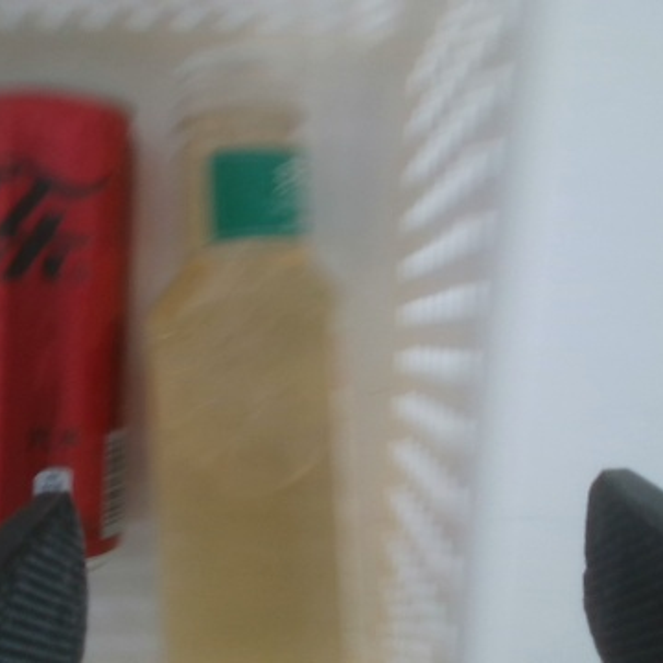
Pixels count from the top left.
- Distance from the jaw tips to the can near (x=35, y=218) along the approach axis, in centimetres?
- 12.3 cm forward.
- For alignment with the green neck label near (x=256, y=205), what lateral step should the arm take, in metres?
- 0.021 m left or so.
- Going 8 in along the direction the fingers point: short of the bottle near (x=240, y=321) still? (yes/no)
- No.
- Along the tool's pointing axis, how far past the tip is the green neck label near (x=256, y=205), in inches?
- Roughly 5.4 in.
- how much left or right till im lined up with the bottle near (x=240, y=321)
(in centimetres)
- It's 2.6 cm left.
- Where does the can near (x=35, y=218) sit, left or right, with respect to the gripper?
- Left, that's it.
